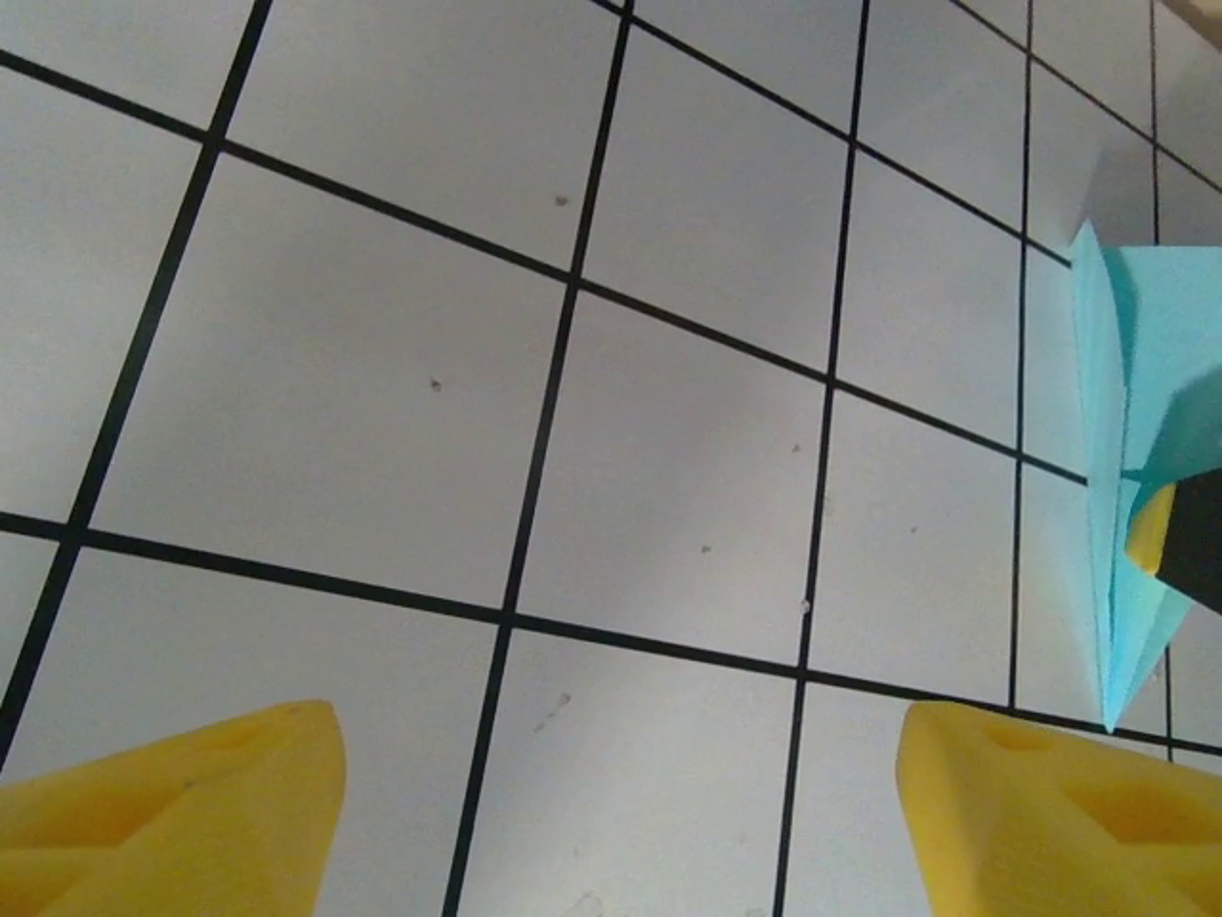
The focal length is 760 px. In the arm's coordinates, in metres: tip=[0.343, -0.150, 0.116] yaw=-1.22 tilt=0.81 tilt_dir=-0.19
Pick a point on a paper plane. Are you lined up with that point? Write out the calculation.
Paper plane: at (1117, 440)
Where the gripper would land if lowered vertically: (412, 680)
Offset right in the picture ~ 0.282 m
Offset up in the picture ~ 0.087 m
Picture right, in the arm's axes = (cos(yaw), sin(yaw)) = (cos(-1.22), sin(-1.22)) = (0.344, -0.939)
Picture up, in the arm's axes = (-sin(yaw), cos(yaw)) = (0.939, 0.344)
Move = offset right * picture right + offset up * picture up = 0.282 * (0.344, -0.939) + 0.087 * (0.939, 0.344) = (0.179, -0.235) m
Target = tip + move = (0.343, -0.150) + (0.179, -0.235) = (0.522, -0.385) m
Length of the move = sqrt(0.179**2 + (-0.235)**2) = 0.295 m
Lined up (within 0.02 m)? 0.295 >= 0.02, so no
